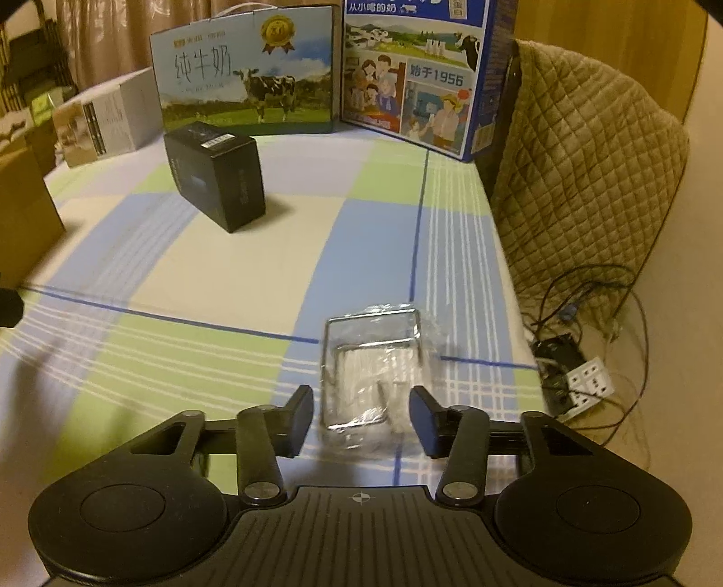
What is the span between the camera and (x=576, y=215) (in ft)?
1.63

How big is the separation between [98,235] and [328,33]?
370 mm

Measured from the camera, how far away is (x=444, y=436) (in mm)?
90

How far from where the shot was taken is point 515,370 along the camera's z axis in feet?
0.66

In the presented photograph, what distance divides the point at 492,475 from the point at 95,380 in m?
0.26

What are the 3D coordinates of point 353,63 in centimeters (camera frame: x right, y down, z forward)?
(-1.3, -35.5, 38.7)

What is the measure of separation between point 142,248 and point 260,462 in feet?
0.95

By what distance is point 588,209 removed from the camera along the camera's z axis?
1.594ft

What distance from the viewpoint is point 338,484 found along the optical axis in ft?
0.51

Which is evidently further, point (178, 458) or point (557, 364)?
point (557, 364)

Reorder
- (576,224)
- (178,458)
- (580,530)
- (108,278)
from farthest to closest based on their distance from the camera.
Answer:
(576,224) > (108,278) > (178,458) > (580,530)

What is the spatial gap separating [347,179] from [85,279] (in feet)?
0.96

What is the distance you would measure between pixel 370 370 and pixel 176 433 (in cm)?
9.0

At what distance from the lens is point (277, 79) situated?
1.208 feet

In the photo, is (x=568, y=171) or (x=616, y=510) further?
(x=568, y=171)

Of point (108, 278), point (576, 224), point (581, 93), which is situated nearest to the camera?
point (108, 278)

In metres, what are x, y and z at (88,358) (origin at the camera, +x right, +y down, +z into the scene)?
(-0.205, 0.035, 0.189)

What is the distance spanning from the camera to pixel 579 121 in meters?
0.38

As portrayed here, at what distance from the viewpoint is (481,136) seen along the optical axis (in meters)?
0.38

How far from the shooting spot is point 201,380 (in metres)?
0.19

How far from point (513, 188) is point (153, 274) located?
0.51 metres

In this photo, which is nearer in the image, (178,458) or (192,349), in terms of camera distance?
(178,458)

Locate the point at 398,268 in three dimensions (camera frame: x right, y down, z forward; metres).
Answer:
(0.028, -0.033, 0.259)
